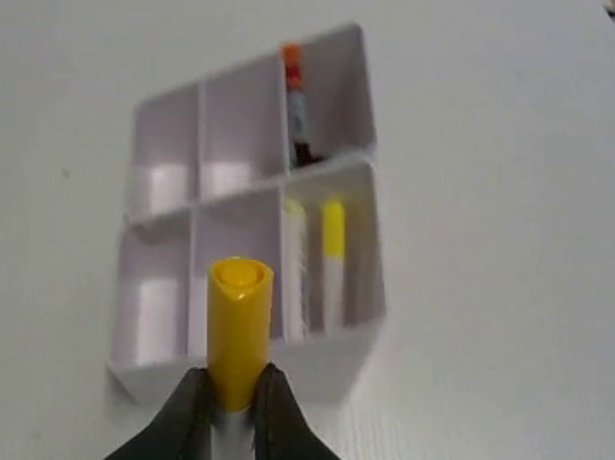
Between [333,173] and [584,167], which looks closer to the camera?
[333,173]

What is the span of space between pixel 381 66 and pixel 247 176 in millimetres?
158

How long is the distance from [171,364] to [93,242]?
153 millimetres

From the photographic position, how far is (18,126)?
53.1cm

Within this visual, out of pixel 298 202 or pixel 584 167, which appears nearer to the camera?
pixel 298 202

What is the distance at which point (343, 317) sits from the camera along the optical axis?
389 millimetres

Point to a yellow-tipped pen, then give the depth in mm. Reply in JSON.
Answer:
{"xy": [240, 310], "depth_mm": 132}

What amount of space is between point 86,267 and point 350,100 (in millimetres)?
215

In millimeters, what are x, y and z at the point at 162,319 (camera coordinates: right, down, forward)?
(-98, 61, 449)

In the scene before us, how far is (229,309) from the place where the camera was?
0.132 meters

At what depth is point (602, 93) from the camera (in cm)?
57.7

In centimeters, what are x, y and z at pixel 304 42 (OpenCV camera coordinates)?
(-0.3, -11.3, 42.7)

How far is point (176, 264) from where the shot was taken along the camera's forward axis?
0.447 metres

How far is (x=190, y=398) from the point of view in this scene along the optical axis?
0.398 ft

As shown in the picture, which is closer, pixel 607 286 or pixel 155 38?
pixel 607 286

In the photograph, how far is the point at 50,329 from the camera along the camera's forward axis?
44.4cm

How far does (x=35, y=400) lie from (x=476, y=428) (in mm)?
285

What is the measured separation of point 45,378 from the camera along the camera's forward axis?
426mm
